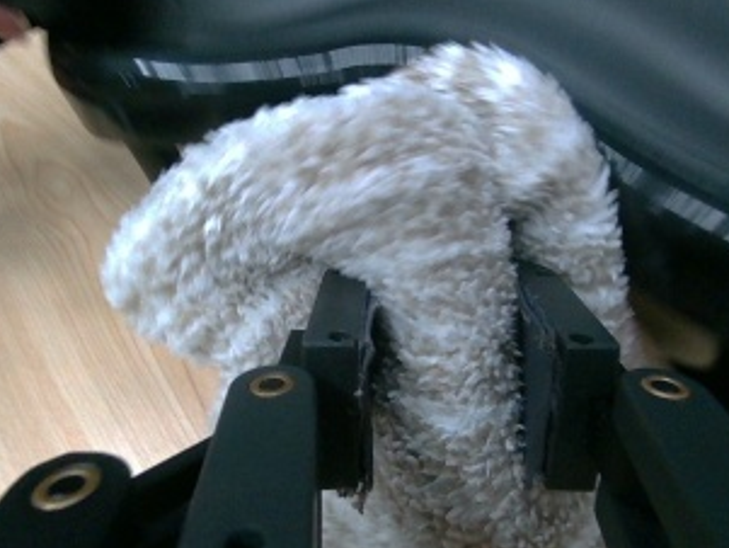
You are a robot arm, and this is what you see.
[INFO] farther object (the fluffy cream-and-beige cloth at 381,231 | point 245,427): the fluffy cream-and-beige cloth at 381,231
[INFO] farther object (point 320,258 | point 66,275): point 66,275
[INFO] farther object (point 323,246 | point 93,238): point 93,238
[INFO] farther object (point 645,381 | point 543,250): point 543,250
